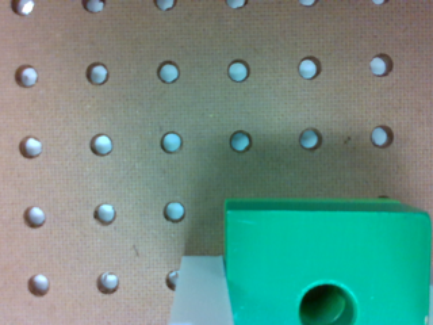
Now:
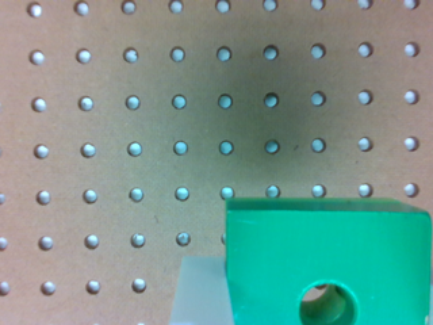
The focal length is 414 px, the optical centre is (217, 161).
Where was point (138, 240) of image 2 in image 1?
[110, 281]
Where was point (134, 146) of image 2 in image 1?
[101, 141]
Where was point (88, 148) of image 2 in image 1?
[31, 144]
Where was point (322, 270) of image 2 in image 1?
moved
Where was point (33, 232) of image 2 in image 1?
out of view
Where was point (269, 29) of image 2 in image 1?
out of view
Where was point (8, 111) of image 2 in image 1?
out of view
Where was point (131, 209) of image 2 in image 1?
[99, 235]
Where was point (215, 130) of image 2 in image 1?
[224, 115]
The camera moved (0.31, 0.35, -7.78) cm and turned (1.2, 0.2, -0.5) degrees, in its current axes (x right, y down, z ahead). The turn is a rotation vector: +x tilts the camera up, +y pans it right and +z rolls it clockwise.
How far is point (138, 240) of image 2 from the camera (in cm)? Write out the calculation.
Same point in image 1: (110, 281)
Lens distortion: small
With the camera's turn undone = (110, 281) rotated by (-1.2, -0.2, 0.5) degrees = (107, 290)
Parallax in y = 290 - 240 = 50 px
Pixels from centre = 290 - 161 = 129 px
Depth = (focal length * move down - pixels from centre * move ahead) / parallax = (414 * 0.35 - 129 * (-7.78)) / 50 = (144.9 - (-1003.62)) / 50 = 1148.52 / 50 = 23.0 cm
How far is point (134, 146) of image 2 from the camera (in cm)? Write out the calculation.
Same point in image 1: (101, 141)
Lens distortion: small
With the camera's turn undone = (101, 141) rotated by (-1.2, -0.2, 0.5) degrees = (100, 149)
Parallax in x = 100 - 134 = -34 px
Pixels from centre = 100 - 217 = -117 px
Depth = (focal length * move right - pixels from centre * move ahead) / parallax = (414 * 0.31 - (-117) * (-7.78)) / (-34) = (128.34 - 910.26) / (-34) = -781.92 / (-34) = 23.0 cm
